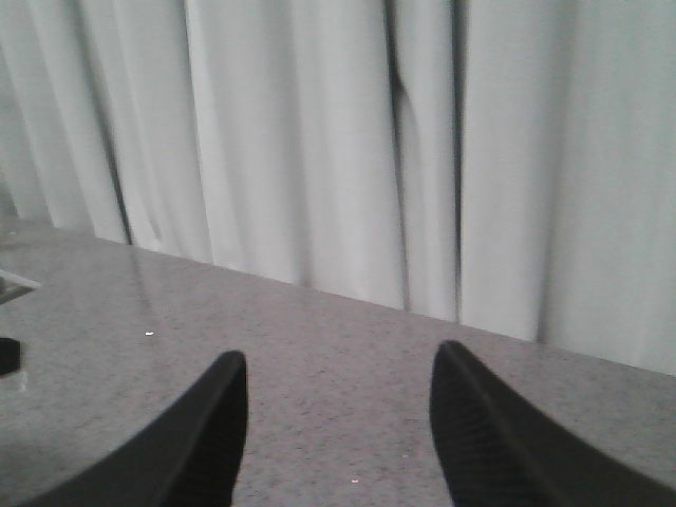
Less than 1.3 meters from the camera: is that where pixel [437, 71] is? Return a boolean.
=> True
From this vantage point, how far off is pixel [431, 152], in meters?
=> Approximately 0.599 meters.
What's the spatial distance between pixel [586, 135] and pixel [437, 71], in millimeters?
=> Approximately 169 millimeters.
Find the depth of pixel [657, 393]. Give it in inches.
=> Approximately 20.5 inches.
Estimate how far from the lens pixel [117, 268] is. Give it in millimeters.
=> Approximately 897 millimeters.
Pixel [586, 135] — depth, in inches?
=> Approximately 21.2 inches.
